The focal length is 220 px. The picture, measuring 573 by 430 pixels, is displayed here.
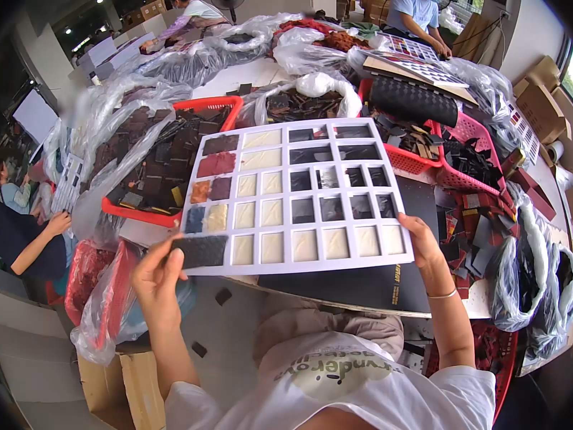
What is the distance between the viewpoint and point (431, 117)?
54.6 centimetres

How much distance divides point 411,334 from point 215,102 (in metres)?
1.454

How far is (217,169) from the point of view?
0.441 m

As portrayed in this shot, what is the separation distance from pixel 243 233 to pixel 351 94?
497 mm

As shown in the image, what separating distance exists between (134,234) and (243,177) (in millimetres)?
429

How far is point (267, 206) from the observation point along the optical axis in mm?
387

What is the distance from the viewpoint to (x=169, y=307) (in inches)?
8.26

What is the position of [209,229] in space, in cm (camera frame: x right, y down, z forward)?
(-13.8, 2.6, 37.9)

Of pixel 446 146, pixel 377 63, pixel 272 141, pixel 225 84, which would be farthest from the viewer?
pixel 225 84

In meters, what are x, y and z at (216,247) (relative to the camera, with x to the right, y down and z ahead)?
(-0.095, 0.044, 0.286)

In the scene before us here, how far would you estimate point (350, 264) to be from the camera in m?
0.326

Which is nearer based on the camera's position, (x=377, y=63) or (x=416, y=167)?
(x=416, y=167)

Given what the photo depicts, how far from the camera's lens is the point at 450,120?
0.508m

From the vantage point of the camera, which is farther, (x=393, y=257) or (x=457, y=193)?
(x=457, y=193)

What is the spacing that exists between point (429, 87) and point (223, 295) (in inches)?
55.35

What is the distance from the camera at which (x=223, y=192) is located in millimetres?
412

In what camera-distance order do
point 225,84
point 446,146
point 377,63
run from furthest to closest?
point 225,84 > point 377,63 > point 446,146

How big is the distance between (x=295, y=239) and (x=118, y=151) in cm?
61.9

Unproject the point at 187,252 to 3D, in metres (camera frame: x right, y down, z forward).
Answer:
(-0.121, 0.046, 0.248)

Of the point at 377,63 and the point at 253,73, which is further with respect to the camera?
the point at 253,73

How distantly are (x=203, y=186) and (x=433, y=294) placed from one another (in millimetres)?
499

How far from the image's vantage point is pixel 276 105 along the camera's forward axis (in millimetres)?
600

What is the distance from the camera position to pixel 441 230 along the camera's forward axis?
47.1cm
